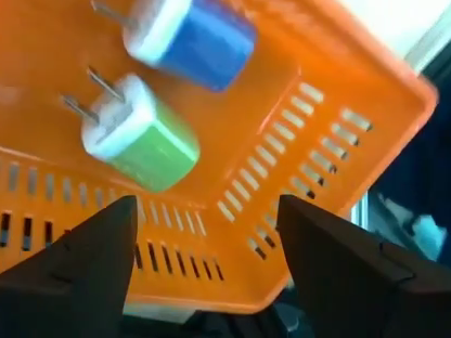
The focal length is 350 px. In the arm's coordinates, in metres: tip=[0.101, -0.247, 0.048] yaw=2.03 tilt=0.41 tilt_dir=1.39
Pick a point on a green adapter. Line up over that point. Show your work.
Green adapter: at (143, 143)
Spot straight below the gripper: (180, 156)
Error right in the picture ≈ -0.013 m
Error up in the picture ≈ 0.008 m
Picture right, in the arm's axes = (cos(yaw), sin(yaw)) = (cos(2.03), sin(2.03)) = (-0.443, 0.896)
Picture up, in the arm's axes = (-sin(yaw), cos(yaw)) = (-0.896, -0.443)
Move = error right · picture right + error up · picture up = -0.013 · (-0.443, 0.896) + 0.008 · (-0.896, -0.443) = (-0.001, -0.015) m
New position = tip + move = (0.101, -0.247) + (-0.001, -0.015) = (0.100, -0.262) m
Distance to move = √((-0.001)² + (-0.015)²) = 0.015 m
Lined up to begin with (within 0.02 m)? 0.015 < 0.02, so yes
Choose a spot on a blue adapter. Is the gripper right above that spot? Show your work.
Blue adapter: at (192, 28)
Spot straight below the gripper: (180, 156)
Error right in the picture ≈ 0.002 m
Error up in the picture ≈ 0.048 m
Picture right, in the arm's axes = (cos(yaw), sin(yaw)) = (cos(2.03), sin(2.03)) = (-0.443, 0.896)
Picture up, in the arm's axes = (-sin(yaw), cos(yaw)) = (-0.896, -0.443)
Move = error right · picture right + error up · picture up = 0.002 · (-0.443, 0.896) + 0.048 · (-0.896, -0.443) = (-0.044, -0.019) m
New position = tip + move = (0.101, -0.247) + (-0.044, -0.019) = (0.057, -0.266) m
Distance to move = √((-0.044)² + (-0.019)²) = 0.048 m
Lined up (within 0.02 m)? 0.048 ≥ 0.02, so no
